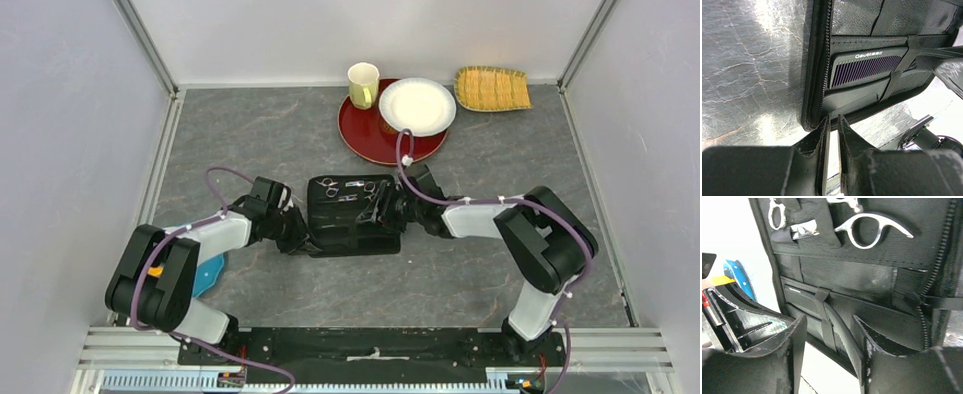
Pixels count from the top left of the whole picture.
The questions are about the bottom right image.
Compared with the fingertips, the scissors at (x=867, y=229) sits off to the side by 2.6cm to the right.
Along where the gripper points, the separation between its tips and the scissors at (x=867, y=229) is 2.0cm.
